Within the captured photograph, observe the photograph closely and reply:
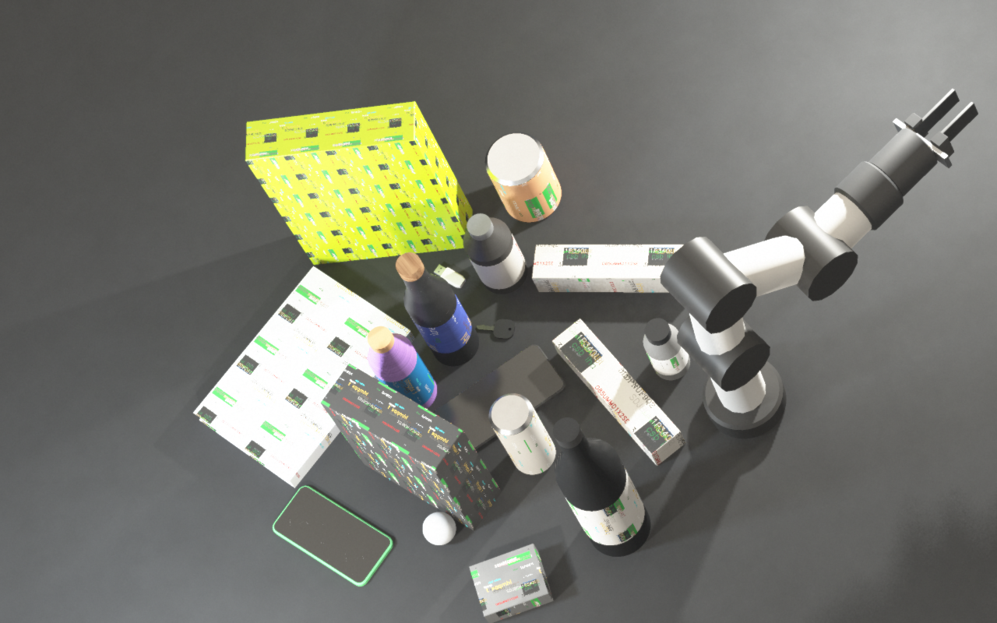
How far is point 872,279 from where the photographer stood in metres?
3.675

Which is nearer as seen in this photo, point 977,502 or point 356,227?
point 977,502

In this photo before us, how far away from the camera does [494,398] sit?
3716 millimetres

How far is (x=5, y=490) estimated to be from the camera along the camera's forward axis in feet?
12.561

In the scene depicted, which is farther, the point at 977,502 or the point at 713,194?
the point at 713,194

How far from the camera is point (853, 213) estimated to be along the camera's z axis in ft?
11.194

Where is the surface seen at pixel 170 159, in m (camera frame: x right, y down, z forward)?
(-0.427, -0.199, 3.979)

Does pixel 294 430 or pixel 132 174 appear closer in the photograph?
pixel 294 430

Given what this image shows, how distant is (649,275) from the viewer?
370.1 cm

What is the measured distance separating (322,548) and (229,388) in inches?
9.82

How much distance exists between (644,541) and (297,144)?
2.042ft

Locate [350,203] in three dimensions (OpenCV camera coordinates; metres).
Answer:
(-0.180, -0.131, 3.711)

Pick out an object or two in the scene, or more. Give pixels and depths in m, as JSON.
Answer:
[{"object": "key", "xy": [501, 329], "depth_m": 3.759}, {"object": "bottle", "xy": [665, 350], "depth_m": 3.613}]

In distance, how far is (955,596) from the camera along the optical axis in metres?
3.485

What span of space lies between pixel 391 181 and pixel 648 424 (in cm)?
42.4

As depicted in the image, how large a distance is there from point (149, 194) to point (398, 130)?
0.515 meters

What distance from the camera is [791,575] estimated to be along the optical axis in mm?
3541

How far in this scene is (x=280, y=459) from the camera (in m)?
3.731
